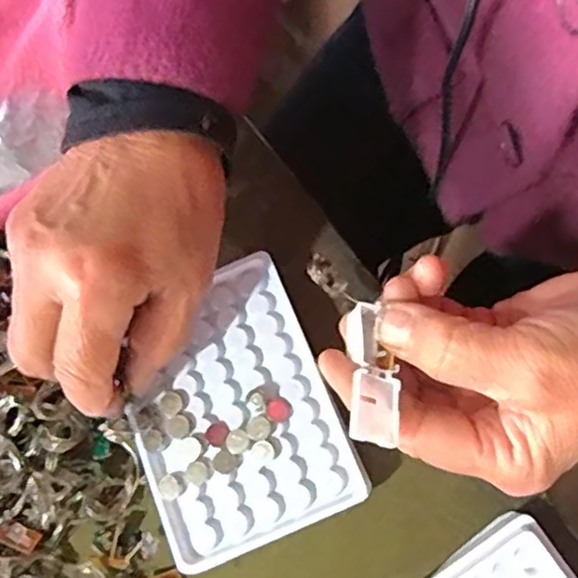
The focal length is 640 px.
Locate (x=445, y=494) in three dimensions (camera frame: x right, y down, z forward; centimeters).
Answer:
(7.8, 10.2, 31.4)

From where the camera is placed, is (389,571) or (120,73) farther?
(389,571)

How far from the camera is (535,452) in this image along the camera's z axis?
234 millimetres

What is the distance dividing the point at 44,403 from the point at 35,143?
15.8 cm

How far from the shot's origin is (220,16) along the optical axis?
276mm

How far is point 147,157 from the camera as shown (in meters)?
0.261

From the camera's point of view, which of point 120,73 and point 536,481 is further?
point 120,73

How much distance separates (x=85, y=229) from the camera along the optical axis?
0.248 m

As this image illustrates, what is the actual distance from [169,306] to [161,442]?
0.072 metres

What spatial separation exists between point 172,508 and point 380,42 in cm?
33.2

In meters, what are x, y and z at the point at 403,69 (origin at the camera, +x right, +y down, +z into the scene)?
(0.077, -0.146, 0.431)

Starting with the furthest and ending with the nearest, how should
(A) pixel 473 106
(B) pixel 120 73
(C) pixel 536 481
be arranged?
1. (A) pixel 473 106
2. (B) pixel 120 73
3. (C) pixel 536 481

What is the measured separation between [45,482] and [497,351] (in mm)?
220

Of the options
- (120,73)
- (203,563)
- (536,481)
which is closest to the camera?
(536,481)

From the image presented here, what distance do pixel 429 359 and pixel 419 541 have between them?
12.3 centimetres

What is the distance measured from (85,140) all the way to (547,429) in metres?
0.212

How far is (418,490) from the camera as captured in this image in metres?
0.319

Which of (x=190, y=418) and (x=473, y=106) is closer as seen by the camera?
(x=190, y=418)

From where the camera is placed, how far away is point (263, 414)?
30.4 cm

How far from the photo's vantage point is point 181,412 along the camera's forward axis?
310 millimetres

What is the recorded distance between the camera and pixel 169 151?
0.263 metres

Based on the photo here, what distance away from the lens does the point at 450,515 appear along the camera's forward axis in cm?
30.9

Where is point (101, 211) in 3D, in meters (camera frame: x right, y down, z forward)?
(-0.071, -0.029, 0.251)
